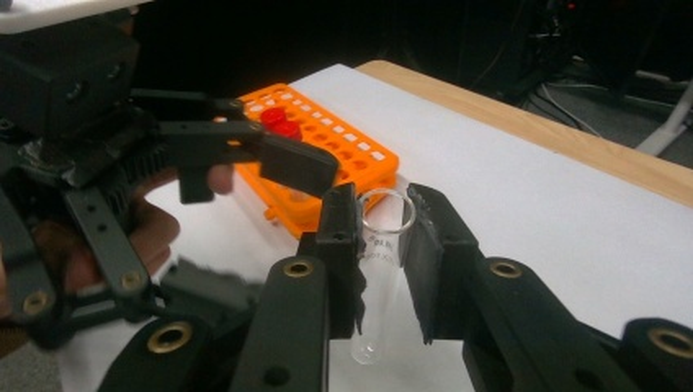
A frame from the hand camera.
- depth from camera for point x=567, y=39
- approx. 1720 millimetres
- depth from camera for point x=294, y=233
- approx. 323 millimetres
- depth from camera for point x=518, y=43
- approx. 1419 millimetres
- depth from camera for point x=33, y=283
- approx. 105 millimetres
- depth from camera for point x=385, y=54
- approx. 1666 millimetres
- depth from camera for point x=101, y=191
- approx. 137 millimetres
